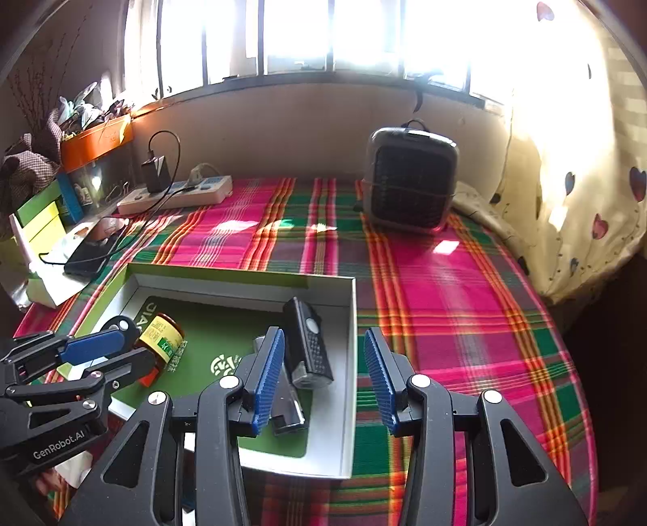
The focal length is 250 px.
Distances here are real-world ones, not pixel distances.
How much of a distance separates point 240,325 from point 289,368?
0.215 ft

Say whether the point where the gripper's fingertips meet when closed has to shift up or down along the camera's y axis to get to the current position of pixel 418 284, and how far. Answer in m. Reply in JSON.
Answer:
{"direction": "up", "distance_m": 0.023}

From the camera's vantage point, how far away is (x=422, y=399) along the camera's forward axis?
0.068 metres

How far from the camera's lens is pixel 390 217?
305 mm

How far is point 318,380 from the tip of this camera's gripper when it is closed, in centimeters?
3.9

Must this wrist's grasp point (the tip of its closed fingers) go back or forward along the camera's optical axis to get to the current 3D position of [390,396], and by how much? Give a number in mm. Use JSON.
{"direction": "back", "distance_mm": 57}

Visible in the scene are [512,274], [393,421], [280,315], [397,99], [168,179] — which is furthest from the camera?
[168,179]

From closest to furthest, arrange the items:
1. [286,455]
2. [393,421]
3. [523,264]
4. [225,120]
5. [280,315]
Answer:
1. [393,421]
2. [286,455]
3. [280,315]
4. [523,264]
5. [225,120]

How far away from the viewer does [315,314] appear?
20.2cm

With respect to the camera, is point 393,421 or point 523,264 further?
point 523,264

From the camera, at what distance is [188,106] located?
41.6 cm

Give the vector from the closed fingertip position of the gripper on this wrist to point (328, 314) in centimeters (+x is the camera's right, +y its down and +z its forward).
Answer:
(0.5, 0.0, 8.0)

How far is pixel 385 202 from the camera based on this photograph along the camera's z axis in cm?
29.7

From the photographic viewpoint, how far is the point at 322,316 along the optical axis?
20.7cm

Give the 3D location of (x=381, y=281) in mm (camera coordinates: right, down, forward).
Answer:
(61, 10, 247)

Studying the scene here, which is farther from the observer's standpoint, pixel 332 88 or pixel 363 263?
pixel 332 88

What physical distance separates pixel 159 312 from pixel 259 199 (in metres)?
0.253

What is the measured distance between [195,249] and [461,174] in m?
0.511

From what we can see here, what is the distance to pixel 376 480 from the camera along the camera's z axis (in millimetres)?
110

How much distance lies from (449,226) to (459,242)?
0.040m

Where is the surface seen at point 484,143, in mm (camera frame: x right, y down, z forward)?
(337, -266, 384)

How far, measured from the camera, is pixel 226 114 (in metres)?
0.428

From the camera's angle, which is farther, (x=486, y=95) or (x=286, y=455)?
(x=486, y=95)

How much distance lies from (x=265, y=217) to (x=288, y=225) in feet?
0.163

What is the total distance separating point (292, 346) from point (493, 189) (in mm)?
499

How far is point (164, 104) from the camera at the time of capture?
16.28 inches

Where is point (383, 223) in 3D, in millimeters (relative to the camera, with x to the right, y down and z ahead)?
(81, -62, 315)
